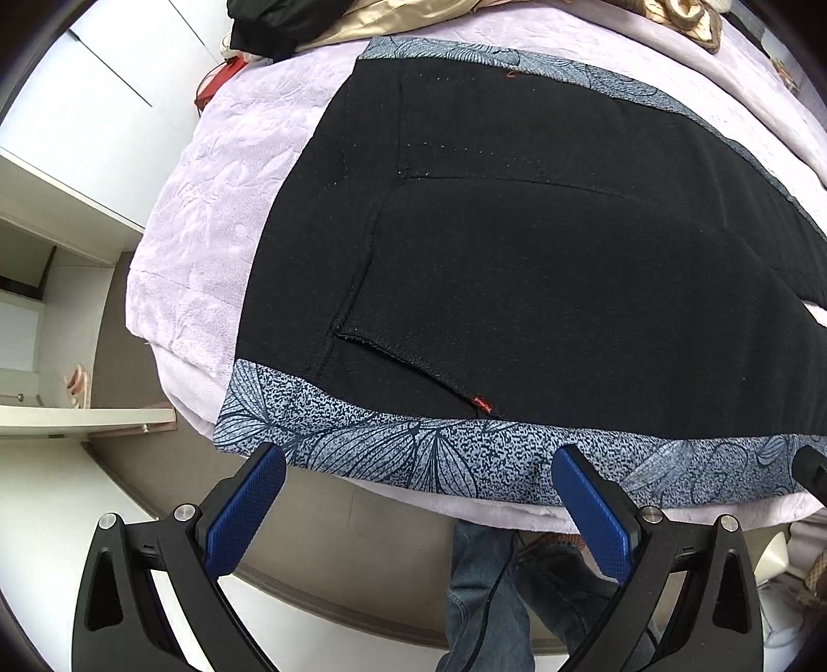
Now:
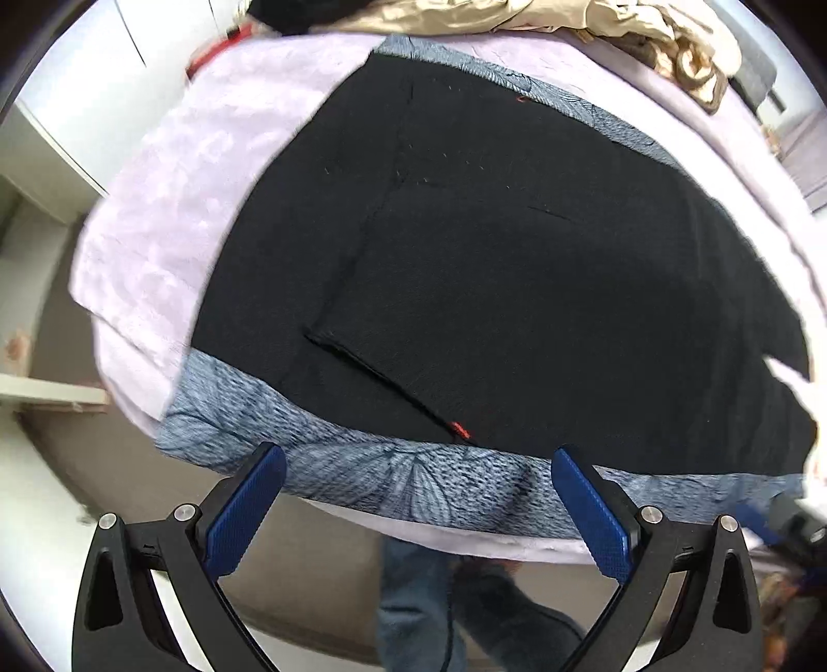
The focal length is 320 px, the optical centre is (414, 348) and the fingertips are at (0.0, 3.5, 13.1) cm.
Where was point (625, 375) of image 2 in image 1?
[646, 337]
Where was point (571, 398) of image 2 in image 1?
[590, 364]
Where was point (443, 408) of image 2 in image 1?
[464, 385]
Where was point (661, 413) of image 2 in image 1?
[691, 373]
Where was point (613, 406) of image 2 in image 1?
[635, 369]
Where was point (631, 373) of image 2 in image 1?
[653, 335]
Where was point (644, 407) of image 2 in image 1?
[671, 368]
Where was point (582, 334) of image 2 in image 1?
[596, 300]
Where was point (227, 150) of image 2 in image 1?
[243, 178]
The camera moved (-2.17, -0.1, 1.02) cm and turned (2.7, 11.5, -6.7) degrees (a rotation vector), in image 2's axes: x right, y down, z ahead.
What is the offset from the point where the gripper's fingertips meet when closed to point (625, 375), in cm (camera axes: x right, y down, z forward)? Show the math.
In image 1: (646, 337)
Lens distortion: too large to triangulate
Depth by eye ≈ 14.2 cm
Right of the camera ≈ 11.1 cm
Down from the camera ≈ 1.4 cm
Offset = (right, down, depth) - fingertips = (11.1, 1.4, 14.2) - (0.0, 3.5, 13.1) = (11.1, -2.1, 1.1) cm
Would the fingertips close on that exact spot? no
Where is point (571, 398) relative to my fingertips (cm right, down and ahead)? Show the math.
In image 1: (590, 364)
Lens distortion: large, but it has little effect on this depth
Corrected for the turn = (590, 364) rotated by (-2.7, -11.5, 6.7) degrees = (511, 393)
Disparity in x = 511 - 571 = -60 px
Pixels from centre = 511 - 414 = 97 px
Depth = (focal length * move right - pixels from centre * move ahead) / disparity = (320 * (-2.17) - 97 * 1.02) / (-60) = (-694.4 - 98.94) / (-60) = -793.34 / (-60) = 13.2 cm
Right of the camera ≈ 7.1 cm
Down from the camera ≈ 2.3 cm
Offset = (right, down, depth) - fingertips = (7.1, 2.3, 13.2) - (0.0, 3.5, 13.1) = (7.1, -1.2, 0.1) cm
Would the fingertips close on that exact spot? no
